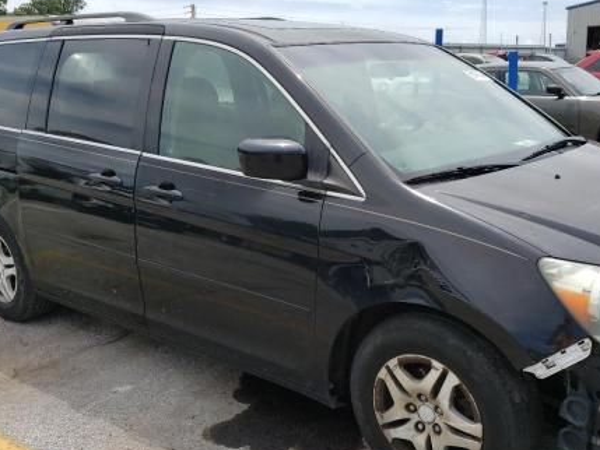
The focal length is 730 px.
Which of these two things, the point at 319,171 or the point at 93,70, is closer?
the point at 319,171

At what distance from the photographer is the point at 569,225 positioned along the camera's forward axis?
2540mm

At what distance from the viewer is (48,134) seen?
4097 mm

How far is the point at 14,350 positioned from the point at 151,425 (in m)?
1.38

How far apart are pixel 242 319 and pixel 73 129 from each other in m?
1.52

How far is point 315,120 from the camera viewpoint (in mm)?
2946

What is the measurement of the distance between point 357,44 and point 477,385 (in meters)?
1.85

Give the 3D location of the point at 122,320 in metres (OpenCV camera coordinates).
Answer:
(-0.92, 0.50, 3.87)

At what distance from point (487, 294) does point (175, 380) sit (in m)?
2.07

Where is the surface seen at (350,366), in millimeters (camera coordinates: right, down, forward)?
(206, 580, 2972)

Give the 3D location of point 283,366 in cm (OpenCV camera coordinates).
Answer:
(-7, 61, 312)

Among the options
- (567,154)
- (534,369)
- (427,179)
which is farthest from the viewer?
(567,154)

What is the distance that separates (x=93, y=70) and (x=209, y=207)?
4.01 ft

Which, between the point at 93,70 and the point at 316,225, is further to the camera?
the point at 93,70

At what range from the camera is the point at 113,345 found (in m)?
4.43

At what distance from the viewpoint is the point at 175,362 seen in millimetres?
4148

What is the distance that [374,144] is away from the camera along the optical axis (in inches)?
114

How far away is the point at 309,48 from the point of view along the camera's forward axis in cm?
333

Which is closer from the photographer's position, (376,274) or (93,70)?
(376,274)

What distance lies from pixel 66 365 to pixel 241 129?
6.08 ft

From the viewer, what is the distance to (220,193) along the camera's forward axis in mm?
3177

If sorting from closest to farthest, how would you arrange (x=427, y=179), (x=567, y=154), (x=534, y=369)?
(x=534, y=369), (x=427, y=179), (x=567, y=154)

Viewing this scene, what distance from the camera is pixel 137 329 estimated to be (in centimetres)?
379
